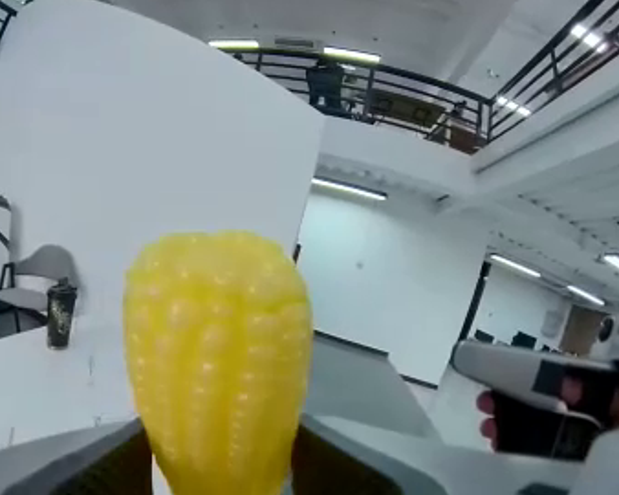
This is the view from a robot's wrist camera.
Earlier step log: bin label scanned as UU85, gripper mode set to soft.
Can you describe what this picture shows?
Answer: A gripper camera view of a yellow corn cob held up close in a large white room, with a table, a dark tumbler, a hand holding a device on the right, and a railed upper level above.
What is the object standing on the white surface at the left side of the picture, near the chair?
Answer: A dark tumbler-style cup
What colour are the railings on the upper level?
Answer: The railings on the upper level are black.
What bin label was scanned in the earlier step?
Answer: UU85
The cup located at 61,314 nearer to the lens than the corn cob located at 218,380? Answer yes or no.
Answer: no
depth of the spot at pixel 317,252
A rough figure will do. Reply in plain English.
Answer: 4.2 m, roughly.
what is distance of the spot at pixel 30,101 to the camera
A rough figure will do. Reply in plain English.
Answer: About 1.7 m.
